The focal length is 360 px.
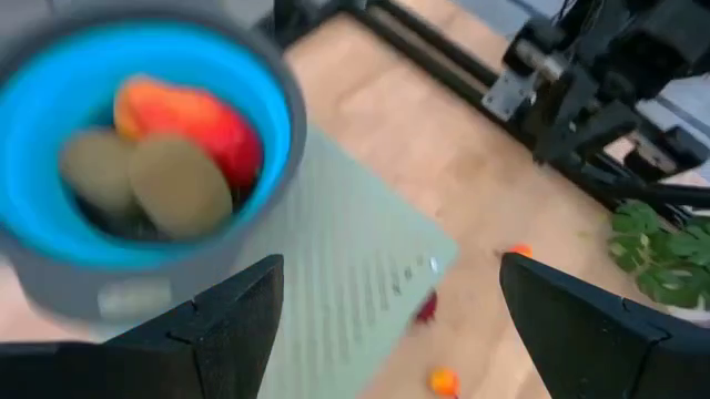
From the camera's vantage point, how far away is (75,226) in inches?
8.65

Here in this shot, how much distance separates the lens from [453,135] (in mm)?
545

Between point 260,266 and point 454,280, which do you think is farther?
point 454,280

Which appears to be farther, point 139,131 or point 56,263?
point 139,131

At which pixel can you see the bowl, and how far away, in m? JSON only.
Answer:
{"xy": [67, 278], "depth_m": 0.174}

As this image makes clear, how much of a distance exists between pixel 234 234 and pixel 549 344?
0.161 meters

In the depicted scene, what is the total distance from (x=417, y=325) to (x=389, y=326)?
0.169 metres

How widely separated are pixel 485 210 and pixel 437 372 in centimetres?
22.7

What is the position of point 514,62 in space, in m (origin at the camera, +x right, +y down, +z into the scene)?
(0.156, -0.140, 0.356)

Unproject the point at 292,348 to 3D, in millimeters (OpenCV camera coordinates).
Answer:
(-46, 102, 251)

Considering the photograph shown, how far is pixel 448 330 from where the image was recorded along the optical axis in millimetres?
427

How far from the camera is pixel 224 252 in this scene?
193mm

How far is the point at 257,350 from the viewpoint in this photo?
0.086m

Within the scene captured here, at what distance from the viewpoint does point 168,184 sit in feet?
0.698

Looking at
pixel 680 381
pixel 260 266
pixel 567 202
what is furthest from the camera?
pixel 567 202

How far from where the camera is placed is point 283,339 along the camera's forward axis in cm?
25.3

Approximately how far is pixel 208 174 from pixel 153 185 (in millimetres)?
31

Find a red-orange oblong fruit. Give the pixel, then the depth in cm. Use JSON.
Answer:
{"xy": [183, 114], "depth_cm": 25.1}

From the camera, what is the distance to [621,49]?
29.8 cm
